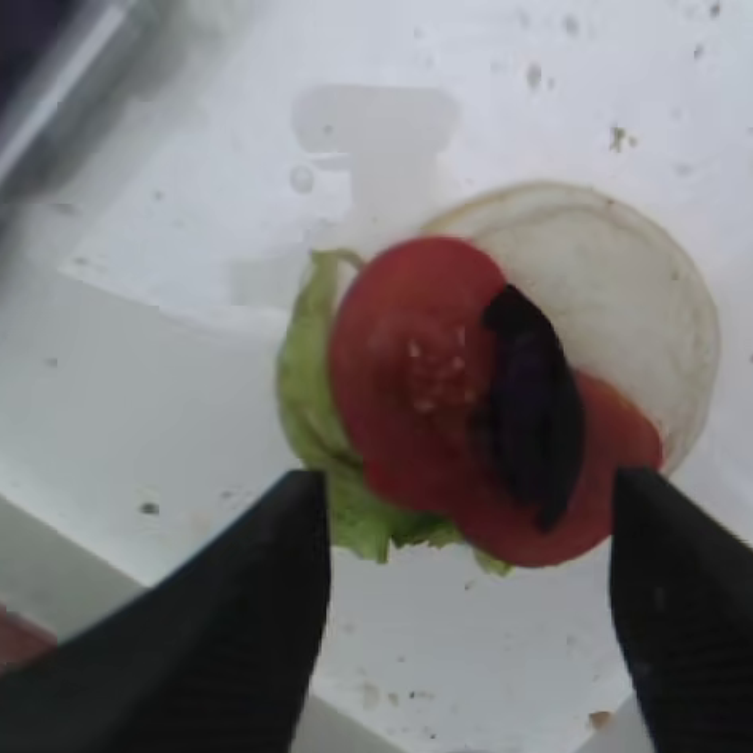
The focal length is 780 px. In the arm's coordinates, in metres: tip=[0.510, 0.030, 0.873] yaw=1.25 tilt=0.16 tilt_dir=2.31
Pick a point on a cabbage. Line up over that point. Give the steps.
Cabbage: pixel (529, 406)
Spot straight below the gripper: (448, 407)
Error right in the picture ≈ 0.017 m
Error up in the picture ≈ 0.003 m
Picture right, in the arm's axes = (cos(yaw), sin(yaw)) = (cos(1.25), sin(1.25)) = (0.315, 0.949)
Picture up, in the arm's axes = (-sin(yaw), cos(yaw)) = (-0.949, 0.315)
Move = error right × picture right + error up × picture up = 0.017 × (0.315, 0.949) + 0.003 × (-0.949, 0.315) = (0.003, 0.017) m
Goal = tip + move = (0.510, 0.030) + (0.003, 0.017) = (0.513, 0.047) m
Length of the move = √(0.003² + 0.017²) = 0.017 m
Lined up to begin with (within 0.02 m)? 0.017 < 0.02, so yes
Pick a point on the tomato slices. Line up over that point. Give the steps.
Tomato slices: pixel (409, 374)
Spot straight below the gripper: (448, 407)
Error right in the picture ≈ -0.009 m
Error up in the picture ≈ 0.008 m
Picture right, in the arm's axes = (cos(yaw), sin(yaw)) = (cos(1.25), sin(1.25)) = (0.315, 0.949)
Picture up, in the arm's axes = (-sin(yaw), cos(yaw)) = (-0.949, 0.315)
Move = error right × picture right + error up × picture up = -0.009 × (0.315, 0.949) + 0.008 × (-0.949, 0.315) = (-0.010, -0.006) m
Goal = tip + move = (0.510, 0.030) + (-0.010, -0.006) = (0.500, 0.024) m
Length of the move = √((-0.010)² + (-0.006)²) = 0.012 m
Lined up to begin with (within 0.02 m)? 0.012 < 0.02, so yes
